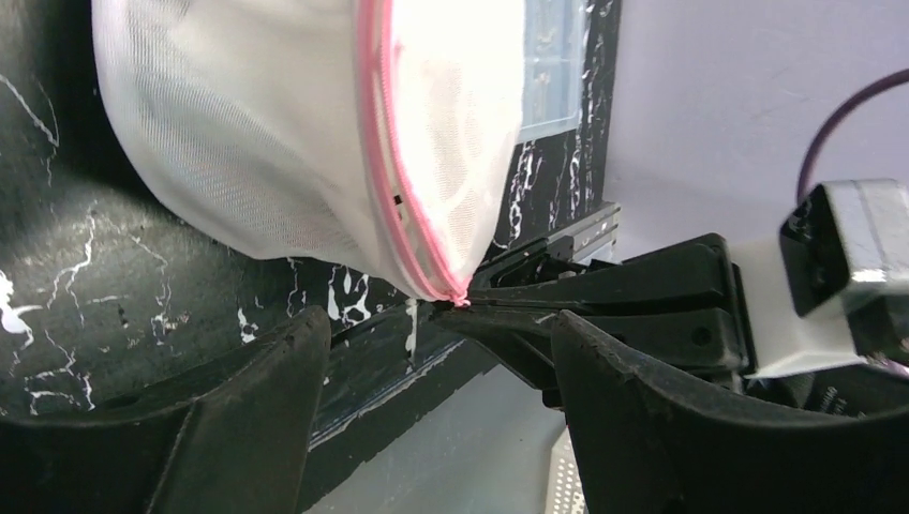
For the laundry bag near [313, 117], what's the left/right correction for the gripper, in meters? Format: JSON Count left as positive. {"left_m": 0.042}
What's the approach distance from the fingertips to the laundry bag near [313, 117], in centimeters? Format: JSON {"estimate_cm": 5.5}
